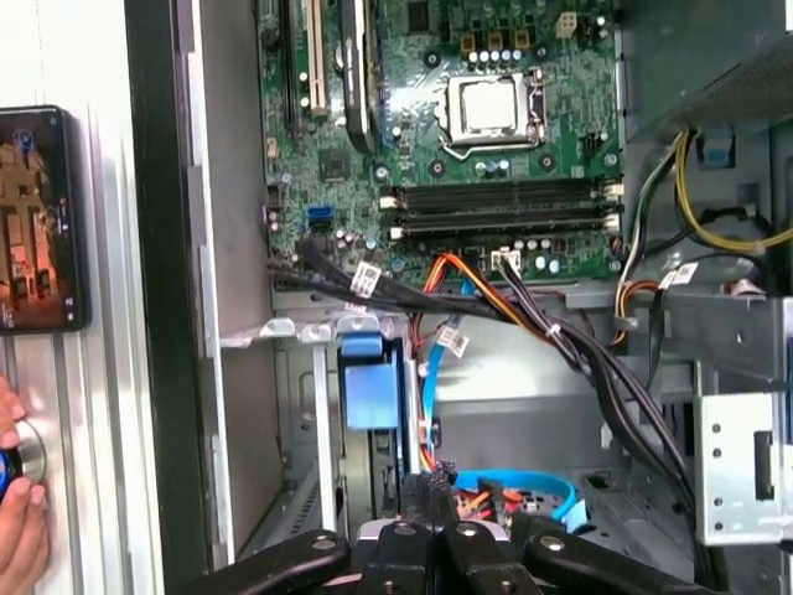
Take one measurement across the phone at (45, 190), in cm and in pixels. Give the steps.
Physical span ≈ 16.4 cm
Endpoints: (45, 107), (45, 331)
Span in the image = 331 - 107 = 224 px
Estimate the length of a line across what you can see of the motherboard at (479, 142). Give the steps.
Physical span ≈ 24.3 cm
Endpoints: (265, 142), (618, 142)
Span in the image = 618 - 265 = 353 px
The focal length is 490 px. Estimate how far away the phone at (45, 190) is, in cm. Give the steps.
Depth = focal length × physical span / span in the image = 490 × 16.4 / 224 = 35.9 cm
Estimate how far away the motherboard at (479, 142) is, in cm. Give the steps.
Depth = focal length × physical span / span in the image = 490 × 24.3 / 353 = 33.7 cm
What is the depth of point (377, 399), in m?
0.204
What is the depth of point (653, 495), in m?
0.315
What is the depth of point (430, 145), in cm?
33.8
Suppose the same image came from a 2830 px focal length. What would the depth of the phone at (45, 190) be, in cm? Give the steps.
Depth = focal length × physical span / span in the image = 2830 × 16.4 / 224 = 207.2 cm
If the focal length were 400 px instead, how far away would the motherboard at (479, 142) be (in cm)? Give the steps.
Depth = focal length × physical span / span in the image = 400 × 24.3 / 353 = 27.5 cm
